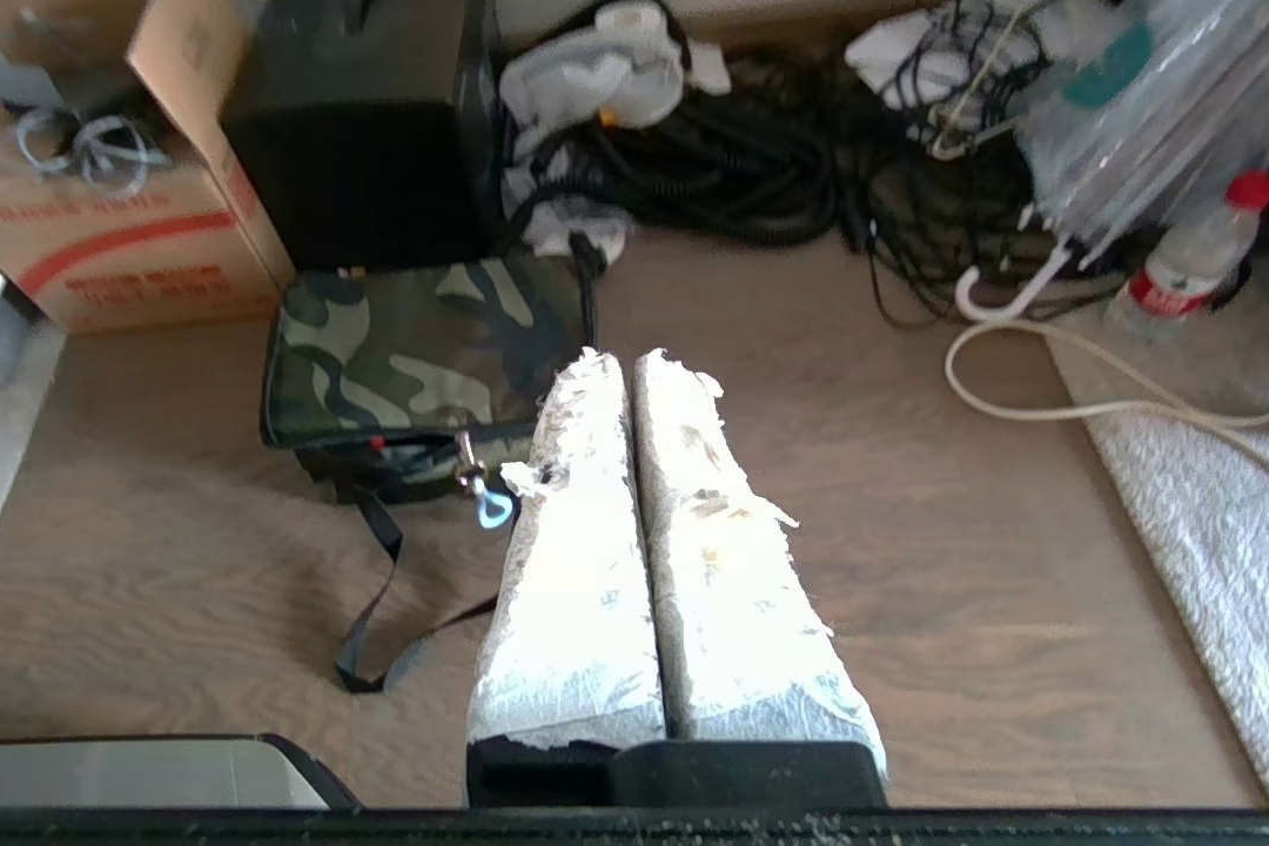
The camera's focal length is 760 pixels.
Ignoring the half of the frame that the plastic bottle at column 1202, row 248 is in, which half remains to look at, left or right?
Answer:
Left.
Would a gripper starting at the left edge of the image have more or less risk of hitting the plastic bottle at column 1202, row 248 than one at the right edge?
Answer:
Less.
